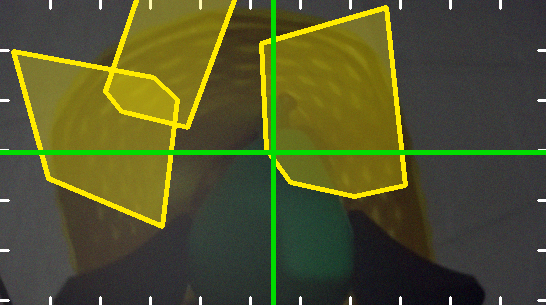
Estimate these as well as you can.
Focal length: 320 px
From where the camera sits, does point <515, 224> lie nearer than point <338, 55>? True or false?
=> False.
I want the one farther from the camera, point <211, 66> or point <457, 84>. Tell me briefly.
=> Point <457, 84> is more distant.
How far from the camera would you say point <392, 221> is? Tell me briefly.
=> Looks like 7.3 inches.
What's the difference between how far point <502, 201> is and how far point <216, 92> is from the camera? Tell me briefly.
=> That's about 3.0 inches.
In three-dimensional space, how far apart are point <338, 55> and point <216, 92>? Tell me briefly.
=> About 3.4 inches.
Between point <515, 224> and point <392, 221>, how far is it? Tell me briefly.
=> Straight line: 8.9 inches.
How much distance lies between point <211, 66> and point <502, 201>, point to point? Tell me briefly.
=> Looks like 12.7 inches.
